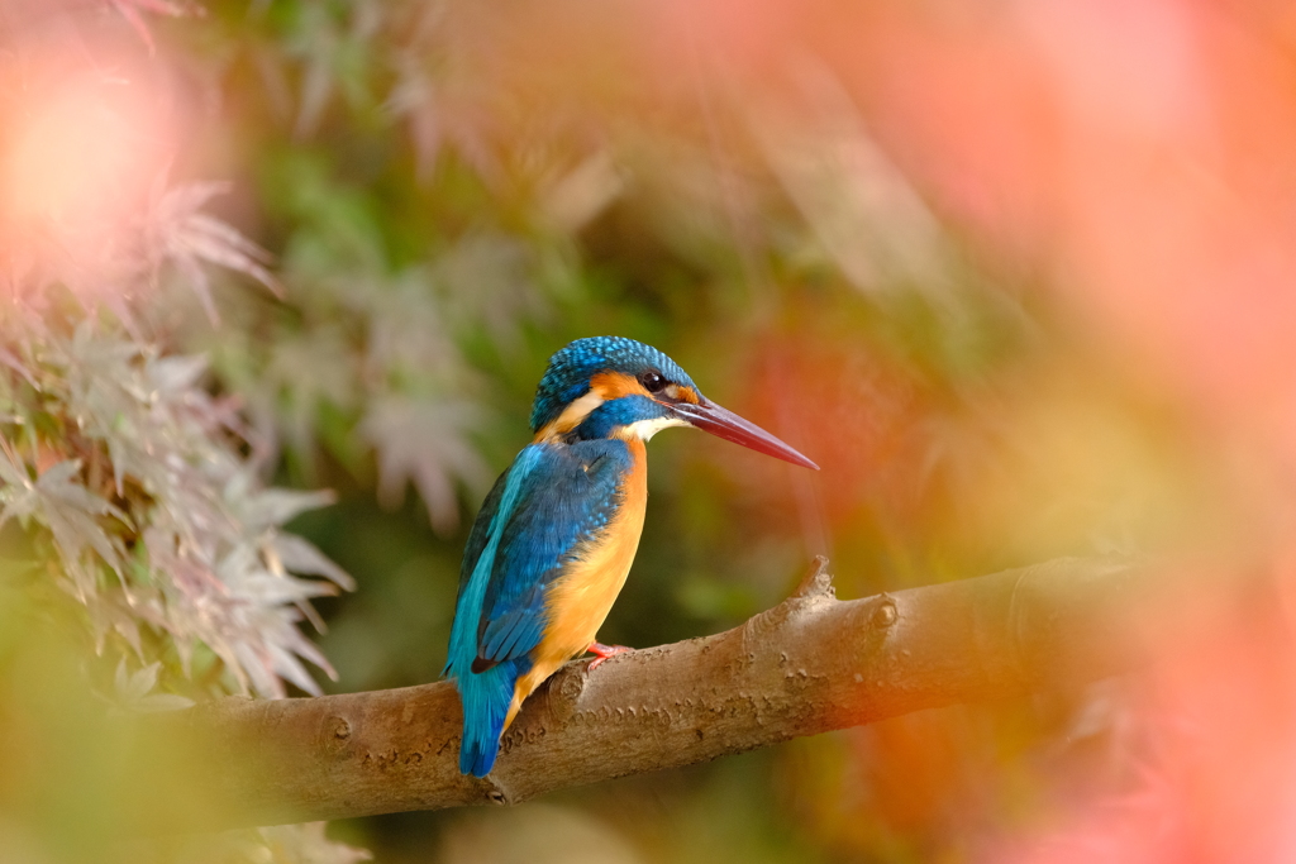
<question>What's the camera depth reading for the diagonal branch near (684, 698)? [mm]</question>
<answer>501 millimeters</answer>
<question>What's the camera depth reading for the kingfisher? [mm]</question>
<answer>541 millimeters</answer>
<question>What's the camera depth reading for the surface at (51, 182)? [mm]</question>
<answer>553 millimeters</answer>
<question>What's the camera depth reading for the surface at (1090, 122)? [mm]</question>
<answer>540 millimeters</answer>
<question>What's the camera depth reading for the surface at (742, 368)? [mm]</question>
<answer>752 millimeters</answer>
